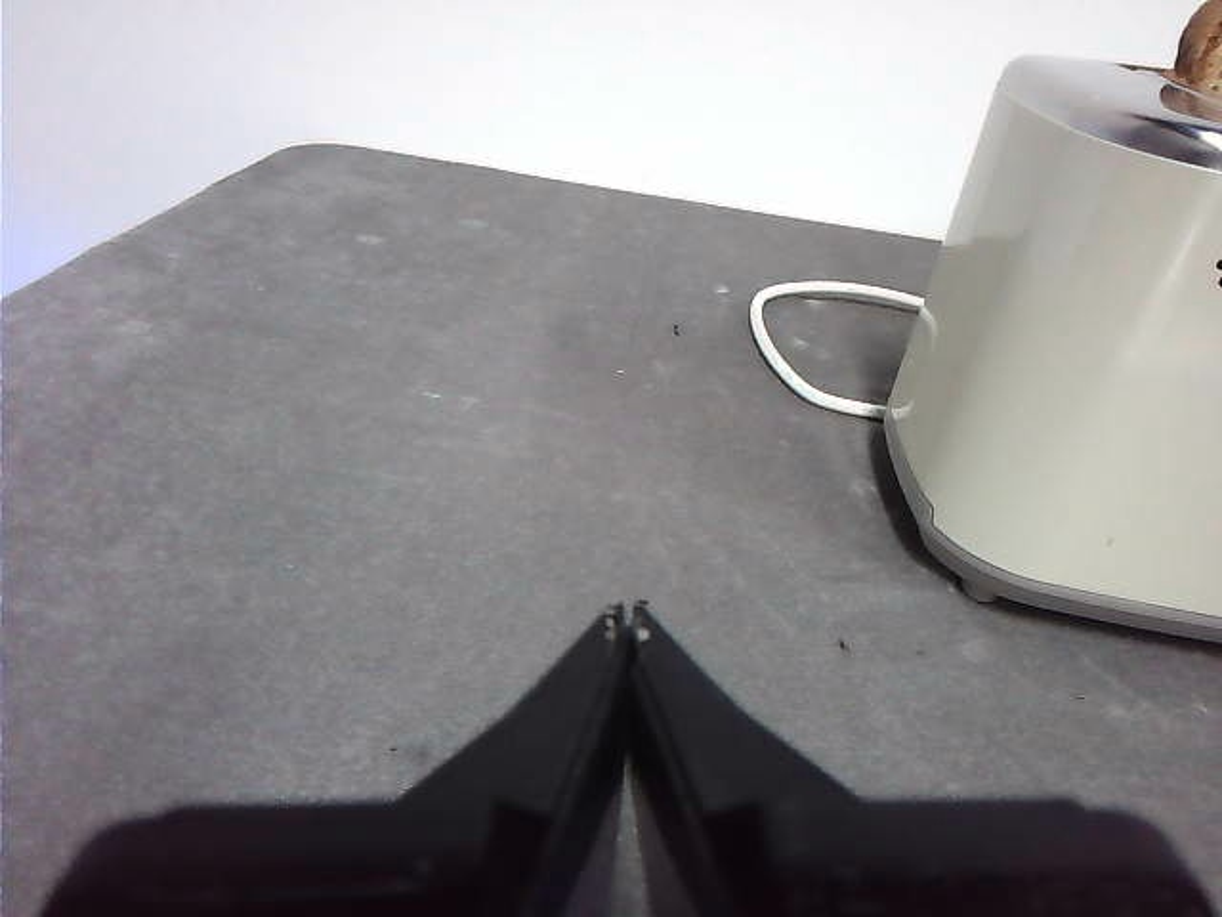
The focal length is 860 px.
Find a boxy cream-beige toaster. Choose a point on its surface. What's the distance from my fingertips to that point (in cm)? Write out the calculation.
Where the fingertips would meet: at (624, 634), depth ~ 13.3 cm
Boxy cream-beige toaster: at (1051, 419), depth ~ 29.0 cm
Forward = object depth - fingertip depth = 29.0 - 13.3 = 15.7 cm
Right of the fingertips ~ 14.2 cm
Down from the fingertips ~ -4.0 cm
Straight-line distance = sqrt(forward**2 + right**2 + down**2) = sqrt(15.7**2 + 14.2**2 + (-4.0)**2) = 21.5 cm
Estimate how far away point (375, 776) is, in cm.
23.8
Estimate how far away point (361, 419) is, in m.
0.39
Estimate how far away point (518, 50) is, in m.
0.69
